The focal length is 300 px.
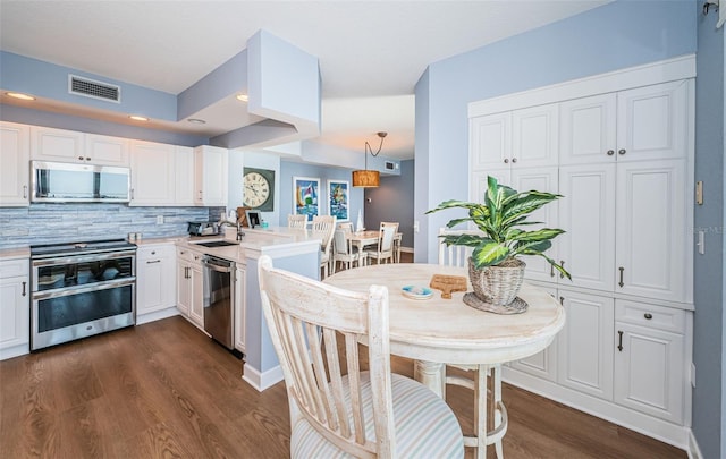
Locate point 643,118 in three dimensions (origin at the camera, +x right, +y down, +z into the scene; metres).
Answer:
(1.60, -0.63, 1.71)

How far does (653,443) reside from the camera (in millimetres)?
1640

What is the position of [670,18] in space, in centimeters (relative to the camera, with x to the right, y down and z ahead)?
(168, -115, 163)

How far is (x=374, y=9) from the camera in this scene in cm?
191

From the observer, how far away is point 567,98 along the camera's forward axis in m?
1.95

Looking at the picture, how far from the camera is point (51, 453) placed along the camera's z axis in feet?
5.07

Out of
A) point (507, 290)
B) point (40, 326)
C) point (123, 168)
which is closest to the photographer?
point (507, 290)

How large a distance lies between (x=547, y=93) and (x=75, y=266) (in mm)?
4085

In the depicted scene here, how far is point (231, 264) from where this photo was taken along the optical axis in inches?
96.5

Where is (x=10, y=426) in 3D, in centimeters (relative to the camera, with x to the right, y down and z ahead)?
(-202, 113, 172)

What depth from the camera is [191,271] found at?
3.11 metres

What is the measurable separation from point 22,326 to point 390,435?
3.44m

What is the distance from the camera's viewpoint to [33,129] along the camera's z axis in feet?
8.87

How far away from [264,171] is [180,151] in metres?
1.69

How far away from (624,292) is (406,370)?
152cm

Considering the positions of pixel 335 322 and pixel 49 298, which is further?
pixel 49 298

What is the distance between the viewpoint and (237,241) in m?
3.40

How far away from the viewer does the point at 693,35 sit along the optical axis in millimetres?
1580

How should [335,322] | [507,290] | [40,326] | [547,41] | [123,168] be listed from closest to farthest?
[335,322], [507,290], [547,41], [40,326], [123,168]

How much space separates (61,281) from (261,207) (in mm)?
2960

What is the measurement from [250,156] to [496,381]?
4807 mm

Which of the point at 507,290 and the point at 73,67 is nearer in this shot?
the point at 507,290

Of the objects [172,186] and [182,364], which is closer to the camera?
[182,364]
